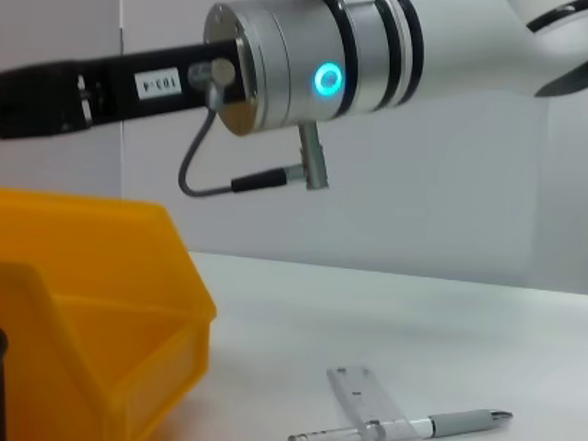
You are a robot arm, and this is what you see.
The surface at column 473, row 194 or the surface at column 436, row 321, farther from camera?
surface at column 473, row 194
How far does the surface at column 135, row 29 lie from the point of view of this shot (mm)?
826
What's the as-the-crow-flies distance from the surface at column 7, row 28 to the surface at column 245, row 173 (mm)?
251
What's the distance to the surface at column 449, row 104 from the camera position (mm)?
787
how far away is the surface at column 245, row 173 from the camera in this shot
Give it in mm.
836
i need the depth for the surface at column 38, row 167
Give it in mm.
854
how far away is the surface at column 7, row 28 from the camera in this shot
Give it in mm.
814
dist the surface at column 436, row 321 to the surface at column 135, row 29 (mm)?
391
